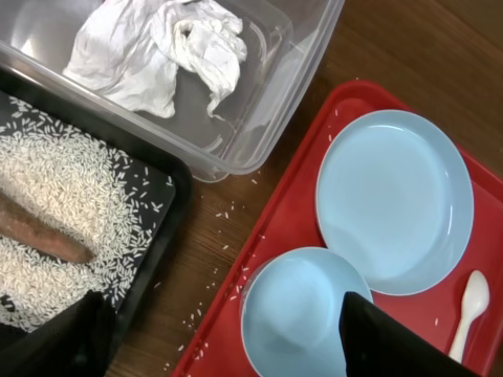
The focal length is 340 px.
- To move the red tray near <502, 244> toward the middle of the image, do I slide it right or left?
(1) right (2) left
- (2)
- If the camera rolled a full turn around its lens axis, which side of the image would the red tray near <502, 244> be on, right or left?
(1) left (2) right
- (2)
